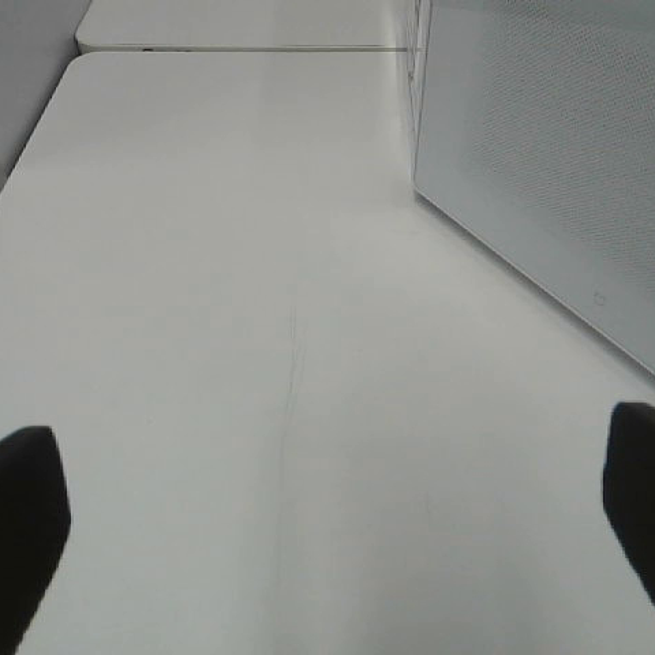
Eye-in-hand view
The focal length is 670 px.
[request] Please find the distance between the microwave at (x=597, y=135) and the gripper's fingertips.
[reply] Estimated at 31.8 centimeters.
